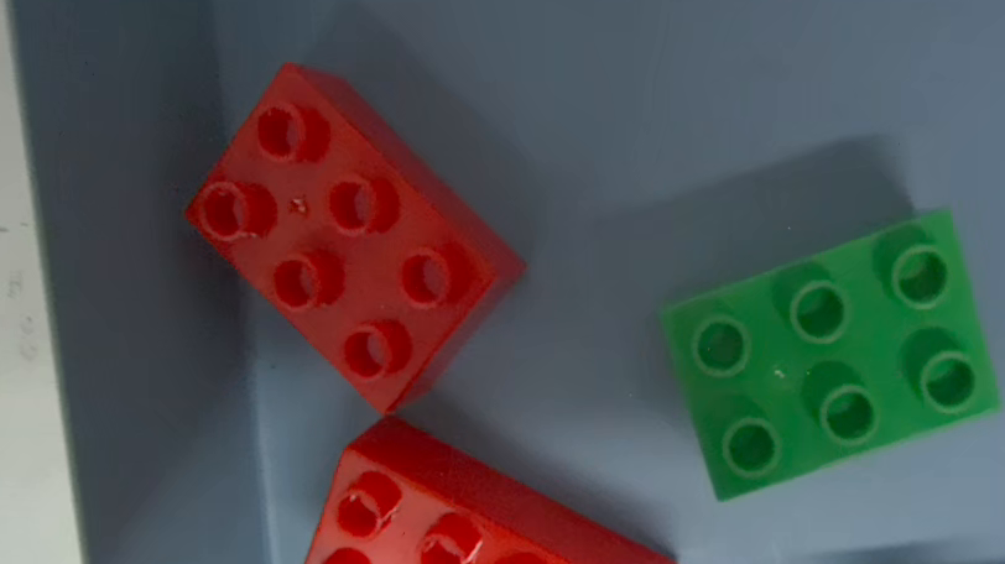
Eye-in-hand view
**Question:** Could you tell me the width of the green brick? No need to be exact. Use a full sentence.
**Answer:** The green brick measures 1 inch across.

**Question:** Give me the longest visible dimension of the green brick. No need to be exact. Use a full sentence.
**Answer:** The longest visible dimension of the green brick is 2 inches.

